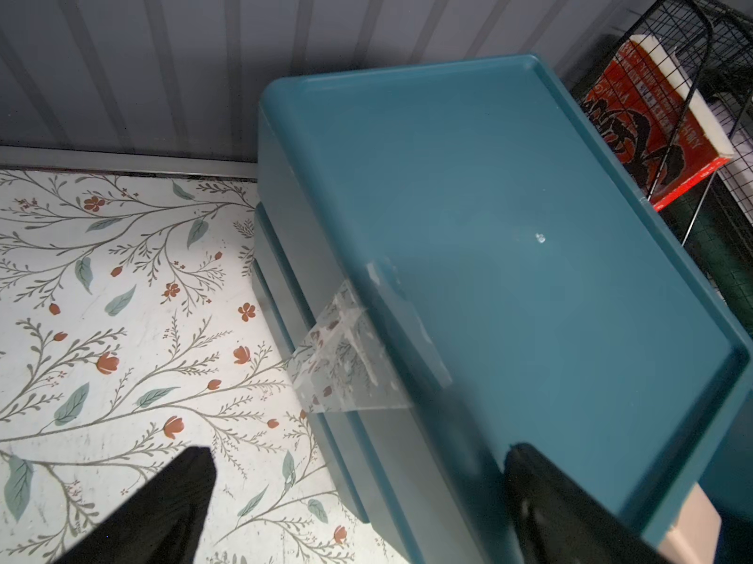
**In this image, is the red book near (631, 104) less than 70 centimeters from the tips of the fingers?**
Yes.

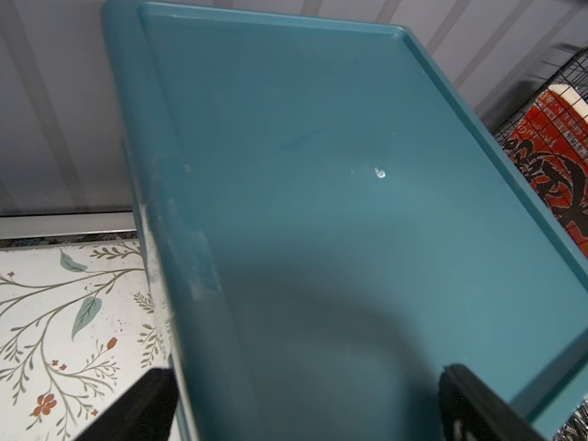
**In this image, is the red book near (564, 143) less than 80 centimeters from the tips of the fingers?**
Yes.

